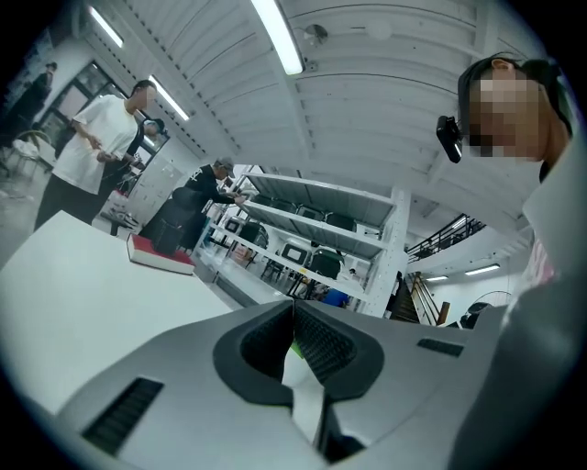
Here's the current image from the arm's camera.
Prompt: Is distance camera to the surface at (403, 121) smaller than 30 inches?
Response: No

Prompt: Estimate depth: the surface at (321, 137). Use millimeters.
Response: Its depth is about 2050 millimeters.

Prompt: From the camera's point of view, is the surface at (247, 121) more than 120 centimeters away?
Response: Yes

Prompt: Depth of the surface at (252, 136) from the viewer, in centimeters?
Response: It's 263.3 centimeters away.

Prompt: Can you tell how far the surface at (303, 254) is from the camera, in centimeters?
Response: Its depth is about 135.1 centimeters.

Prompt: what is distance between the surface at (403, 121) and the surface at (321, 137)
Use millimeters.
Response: Straight line: 1264 millimeters.

